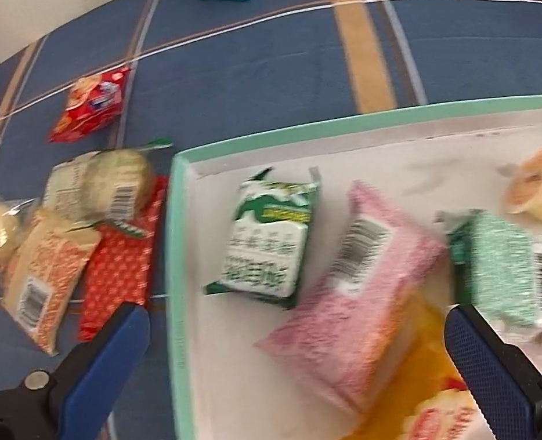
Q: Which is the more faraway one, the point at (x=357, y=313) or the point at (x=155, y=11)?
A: the point at (x=155, y=11)
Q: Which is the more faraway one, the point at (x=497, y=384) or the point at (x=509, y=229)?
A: the point at (x=509, y=229)
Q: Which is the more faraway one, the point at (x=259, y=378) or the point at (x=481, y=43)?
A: the point at (x=481, y=43)
